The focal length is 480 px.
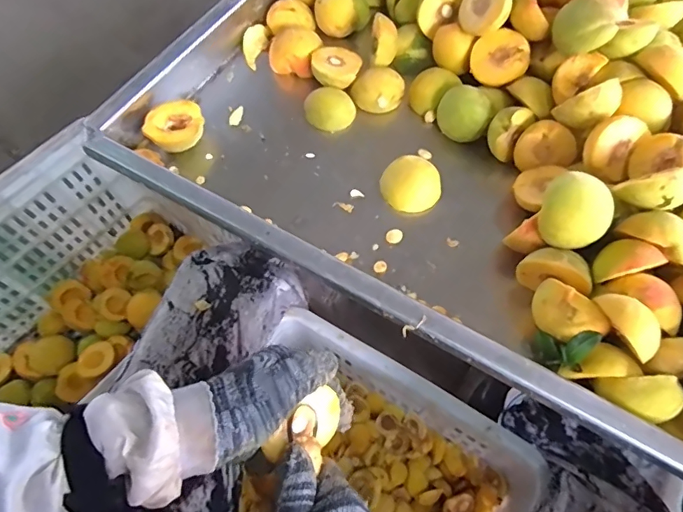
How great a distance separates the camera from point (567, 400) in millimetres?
346

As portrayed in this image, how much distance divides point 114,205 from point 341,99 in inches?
20.45

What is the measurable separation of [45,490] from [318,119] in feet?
1.36

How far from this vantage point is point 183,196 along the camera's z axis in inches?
17.63

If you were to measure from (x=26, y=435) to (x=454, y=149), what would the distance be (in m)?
0.46

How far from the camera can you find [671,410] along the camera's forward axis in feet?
1.11

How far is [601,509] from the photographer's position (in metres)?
0.39

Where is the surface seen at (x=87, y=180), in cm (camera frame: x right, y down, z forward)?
(-40.6, -12.2, 78.7)

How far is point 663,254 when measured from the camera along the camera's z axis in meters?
0.38

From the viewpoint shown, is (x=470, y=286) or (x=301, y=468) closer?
(x=301, y=468)

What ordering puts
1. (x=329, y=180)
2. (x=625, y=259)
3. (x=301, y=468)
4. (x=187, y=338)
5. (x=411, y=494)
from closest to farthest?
1. (x=301, y=468)
2. (x=625, y=259)
3. (x=187, y=338)
4. (x=329, y=180)
5. (x=411, y=494)

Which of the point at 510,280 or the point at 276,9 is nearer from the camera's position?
the point at 510,280

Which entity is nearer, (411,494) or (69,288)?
(411,494)

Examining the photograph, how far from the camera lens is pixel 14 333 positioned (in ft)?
2.79

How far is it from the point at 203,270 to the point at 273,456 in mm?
205

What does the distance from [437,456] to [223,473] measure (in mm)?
277

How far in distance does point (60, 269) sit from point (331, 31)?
24.02 inches

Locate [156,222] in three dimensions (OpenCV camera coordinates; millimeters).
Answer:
(-348, -64, 921)

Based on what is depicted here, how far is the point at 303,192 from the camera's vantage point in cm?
51.0

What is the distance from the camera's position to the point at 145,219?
91.3 cm

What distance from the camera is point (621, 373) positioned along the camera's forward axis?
34.6cm

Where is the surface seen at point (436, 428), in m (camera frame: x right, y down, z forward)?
(0.116, 0.210, 0.582)

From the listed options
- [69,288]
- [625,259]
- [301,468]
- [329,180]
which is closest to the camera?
[301,468]
